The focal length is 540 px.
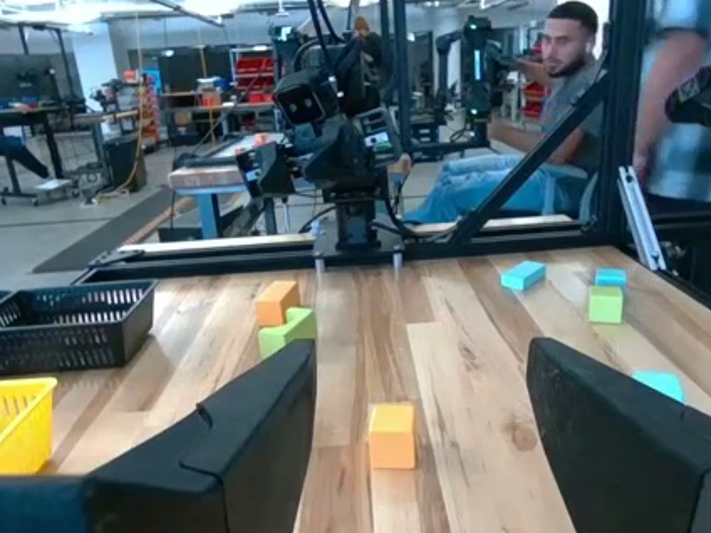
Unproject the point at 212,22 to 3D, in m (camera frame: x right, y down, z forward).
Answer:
(-1.039, -1.775, 3.998)

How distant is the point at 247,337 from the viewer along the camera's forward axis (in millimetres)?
570

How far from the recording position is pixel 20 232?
392.7cm

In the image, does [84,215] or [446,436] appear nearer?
[446,436]

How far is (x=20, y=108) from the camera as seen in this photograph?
416.9 centimetres

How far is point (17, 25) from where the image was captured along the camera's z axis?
399.9 cm

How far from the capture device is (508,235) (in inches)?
30.78

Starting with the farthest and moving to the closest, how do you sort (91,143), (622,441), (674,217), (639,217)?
1. (91,143)
2. (674,217)
3. (639,217)
4. (622,441)

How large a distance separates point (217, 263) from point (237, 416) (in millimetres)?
718

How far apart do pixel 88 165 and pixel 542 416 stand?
5020 mm

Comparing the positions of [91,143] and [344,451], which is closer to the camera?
[344,451]

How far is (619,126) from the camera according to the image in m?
0.699

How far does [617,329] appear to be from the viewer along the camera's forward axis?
52.1 centimetres

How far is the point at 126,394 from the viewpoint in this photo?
479 mm

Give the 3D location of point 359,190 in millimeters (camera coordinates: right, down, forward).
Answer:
(6, -100, 714)

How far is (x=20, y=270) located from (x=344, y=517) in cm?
341.4

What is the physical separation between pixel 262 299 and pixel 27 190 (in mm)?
4839

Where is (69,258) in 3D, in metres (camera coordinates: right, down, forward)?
(-1.691, -0.044, 3.285)

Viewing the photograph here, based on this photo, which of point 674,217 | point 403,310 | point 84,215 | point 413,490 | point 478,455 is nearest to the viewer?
point 413,490

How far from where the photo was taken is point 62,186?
14.628 ft

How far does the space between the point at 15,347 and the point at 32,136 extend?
4.701m

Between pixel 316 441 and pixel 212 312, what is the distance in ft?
0.931

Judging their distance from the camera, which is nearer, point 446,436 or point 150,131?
point 446,436
